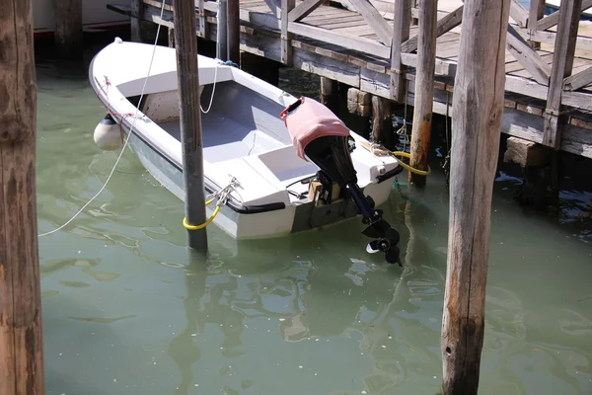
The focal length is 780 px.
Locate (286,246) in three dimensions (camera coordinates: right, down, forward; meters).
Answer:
(-0.07, 0.38, 6.14)

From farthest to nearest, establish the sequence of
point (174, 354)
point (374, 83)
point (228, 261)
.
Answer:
1. point (374, 83)
2. point (228, 261)
3. point (174, 354)

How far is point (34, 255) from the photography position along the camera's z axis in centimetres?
278

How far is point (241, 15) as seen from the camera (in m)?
9.11

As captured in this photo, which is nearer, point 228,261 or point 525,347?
point 525,347

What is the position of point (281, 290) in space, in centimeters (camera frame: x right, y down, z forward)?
(-10, 67, 558)

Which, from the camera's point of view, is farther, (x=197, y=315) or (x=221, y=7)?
(x=221, y=7)

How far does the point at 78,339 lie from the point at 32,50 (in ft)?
8.98

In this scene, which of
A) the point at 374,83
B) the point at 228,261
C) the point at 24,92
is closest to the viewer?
the point at 24,92

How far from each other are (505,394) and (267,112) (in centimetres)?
407

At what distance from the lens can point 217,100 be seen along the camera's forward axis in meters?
8.32

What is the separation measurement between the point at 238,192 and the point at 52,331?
1.74 metres

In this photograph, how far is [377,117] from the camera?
7.80 meters

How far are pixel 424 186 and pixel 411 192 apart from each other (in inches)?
5.8

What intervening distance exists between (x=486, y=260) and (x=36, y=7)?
944 centimetres

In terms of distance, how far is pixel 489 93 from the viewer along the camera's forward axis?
368cm

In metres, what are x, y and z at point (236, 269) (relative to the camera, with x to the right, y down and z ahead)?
(-0.45, 0.54, 5.85)

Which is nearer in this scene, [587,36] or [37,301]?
[37,301]

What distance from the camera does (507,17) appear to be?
3.61 metres

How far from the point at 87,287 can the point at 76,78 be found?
226 inches

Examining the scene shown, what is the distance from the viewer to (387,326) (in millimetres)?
5160

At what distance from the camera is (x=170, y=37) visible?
33.1ft

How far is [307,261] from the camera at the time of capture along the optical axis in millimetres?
5980
